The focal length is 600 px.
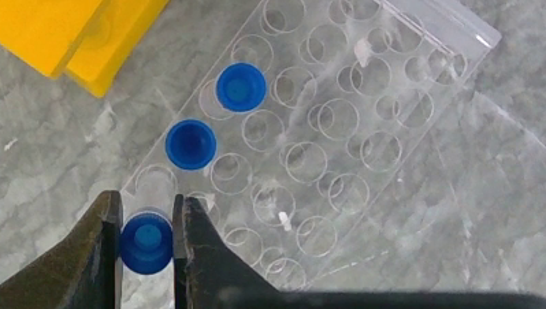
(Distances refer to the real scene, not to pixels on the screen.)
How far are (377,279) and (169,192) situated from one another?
3.69 inches

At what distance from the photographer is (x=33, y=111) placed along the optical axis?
0.228 m

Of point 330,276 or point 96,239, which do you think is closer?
point 96,239

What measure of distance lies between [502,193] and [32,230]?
0.639ft

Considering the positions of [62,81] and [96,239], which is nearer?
[96,239]

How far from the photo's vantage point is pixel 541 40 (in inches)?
10.27

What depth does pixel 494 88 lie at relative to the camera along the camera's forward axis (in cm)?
25.9

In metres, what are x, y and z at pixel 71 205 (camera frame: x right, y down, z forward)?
(-0.082, 0.021, 0.234)

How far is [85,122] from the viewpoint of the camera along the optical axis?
23.2 cm

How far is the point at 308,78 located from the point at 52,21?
125 mm

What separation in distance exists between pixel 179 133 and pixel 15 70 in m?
0.115

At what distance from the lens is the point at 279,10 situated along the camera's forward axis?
241 mm

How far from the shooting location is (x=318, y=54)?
24.5cm

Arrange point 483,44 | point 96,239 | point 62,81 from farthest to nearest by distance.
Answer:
point 483,44 → point 62,81 → point 96,239

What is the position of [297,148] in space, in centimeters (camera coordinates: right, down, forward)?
(0.9, -0.3, 24.7)

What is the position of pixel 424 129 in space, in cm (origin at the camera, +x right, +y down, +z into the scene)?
(6.0, -1.1, 25.5)

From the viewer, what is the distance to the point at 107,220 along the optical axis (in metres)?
0.118

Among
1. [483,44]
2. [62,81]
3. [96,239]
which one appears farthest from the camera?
[483,44]

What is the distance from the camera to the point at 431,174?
25.8 centimetres

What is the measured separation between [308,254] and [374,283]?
0.099 ft

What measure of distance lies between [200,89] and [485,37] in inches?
4.31

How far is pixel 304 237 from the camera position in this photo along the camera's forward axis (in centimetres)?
25.0
